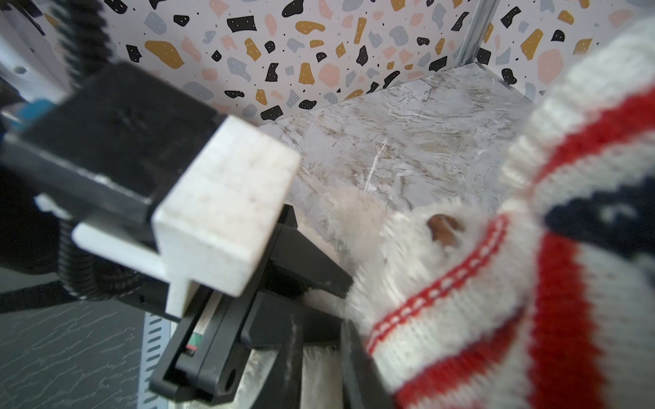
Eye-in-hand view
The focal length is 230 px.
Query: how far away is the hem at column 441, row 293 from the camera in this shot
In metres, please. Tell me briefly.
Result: 0.058 m.
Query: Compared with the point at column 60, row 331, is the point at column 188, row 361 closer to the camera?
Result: yes
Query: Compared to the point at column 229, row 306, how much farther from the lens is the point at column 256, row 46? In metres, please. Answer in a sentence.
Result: The gap is 0.394 m.
